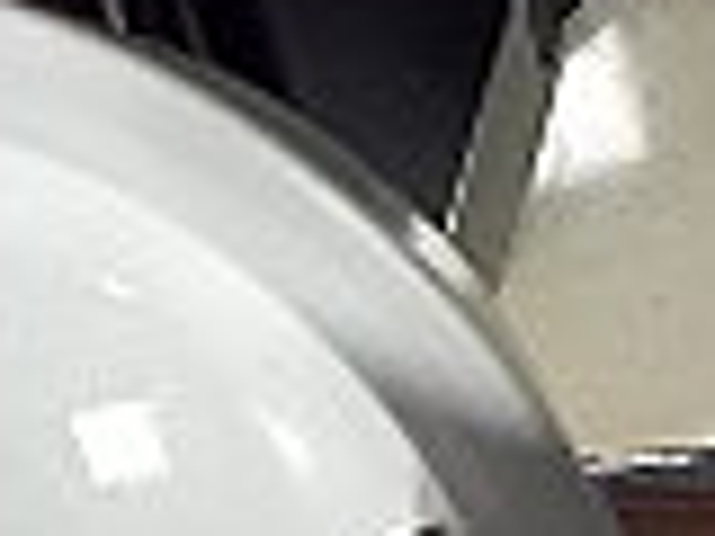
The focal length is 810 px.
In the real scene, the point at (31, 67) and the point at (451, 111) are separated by 33 cm, point to point.
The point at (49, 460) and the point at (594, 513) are 10 cm apart.
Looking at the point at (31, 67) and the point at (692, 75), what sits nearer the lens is the point at (31, 67).
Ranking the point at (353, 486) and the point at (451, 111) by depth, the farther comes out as the point at (451, 111).
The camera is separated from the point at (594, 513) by 11 cm.
